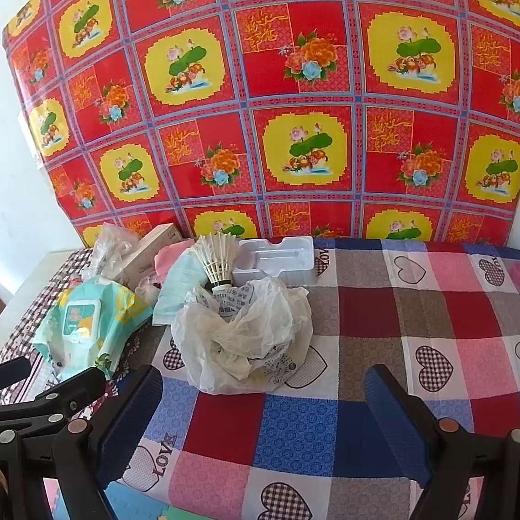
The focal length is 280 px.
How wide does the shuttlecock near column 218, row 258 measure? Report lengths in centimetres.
5.1

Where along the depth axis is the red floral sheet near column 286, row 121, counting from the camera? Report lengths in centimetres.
32.0

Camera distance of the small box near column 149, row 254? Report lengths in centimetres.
43.0

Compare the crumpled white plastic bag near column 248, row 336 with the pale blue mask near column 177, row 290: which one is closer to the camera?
crumpled white plastic bag

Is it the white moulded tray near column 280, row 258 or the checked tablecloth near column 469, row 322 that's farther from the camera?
white moulded tray

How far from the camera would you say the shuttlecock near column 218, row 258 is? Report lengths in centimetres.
35.8

